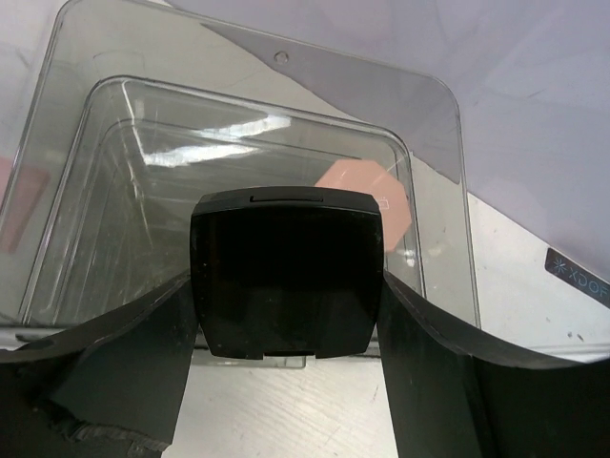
Where along the depth axis is point (565,330), counting from the camera?
Answer: approx. 43.1 cm
nearer the camera? point (295,326) or point (184,30)
Answer: point (295,326)
What's the range from the camera to point (203,306)?
Answer: approx. 13.2 cm
Tell me the distance from the camera to point (210,232).
Answer: approx. 12.2 cm
Are the camera and point (368,228) less than 19 cm apart? Answer yes or no.
Answer: yes
What's the as-the-crow-flies distance from point (184,30) to point (565,330)?
Answer: approx. 49.1 cm
